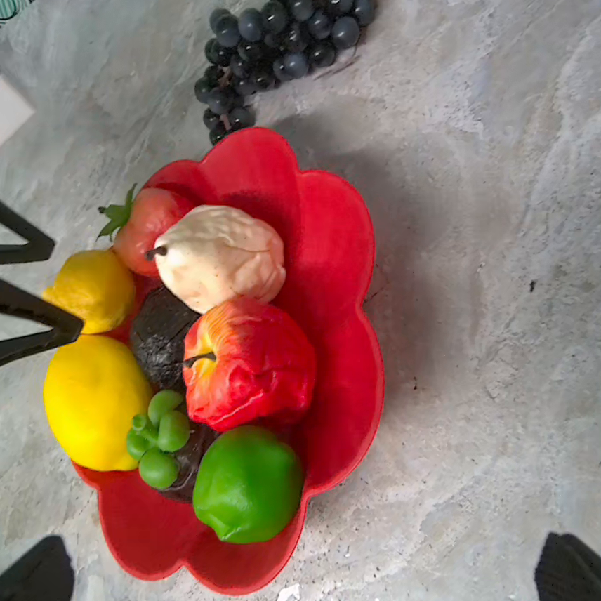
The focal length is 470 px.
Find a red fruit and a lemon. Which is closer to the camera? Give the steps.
Red fruit: at (249, 375), depth ≈ 23.8 cm
Lemon: at (95, 392), depth ≈ 29.0 cm
Depths: 23.8 < 29.0
Answer: red fruit
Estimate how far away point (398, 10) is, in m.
0.320
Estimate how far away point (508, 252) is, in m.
0.246
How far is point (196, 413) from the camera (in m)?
0.251
